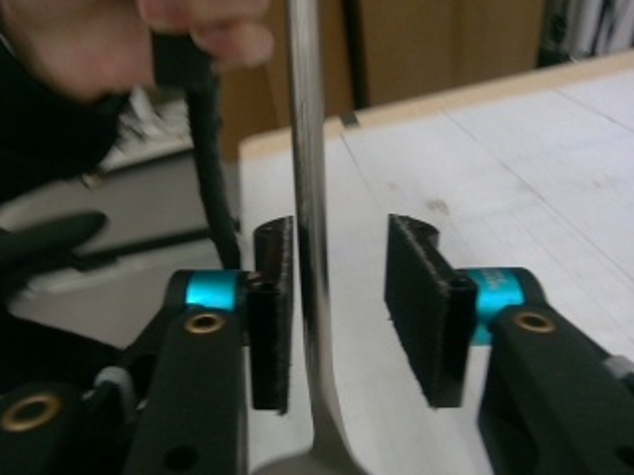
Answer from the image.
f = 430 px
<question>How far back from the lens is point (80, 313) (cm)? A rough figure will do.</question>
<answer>145 cm</answer>
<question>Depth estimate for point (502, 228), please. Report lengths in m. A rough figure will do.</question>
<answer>0.33 m</answer>
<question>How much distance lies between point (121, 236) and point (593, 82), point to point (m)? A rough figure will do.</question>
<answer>1.68 m</answer>
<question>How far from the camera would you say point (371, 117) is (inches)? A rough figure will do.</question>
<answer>22 in</answer>
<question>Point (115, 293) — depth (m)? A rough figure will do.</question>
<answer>1.50 m</answer>
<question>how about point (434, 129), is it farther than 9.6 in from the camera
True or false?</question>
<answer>true</answer>
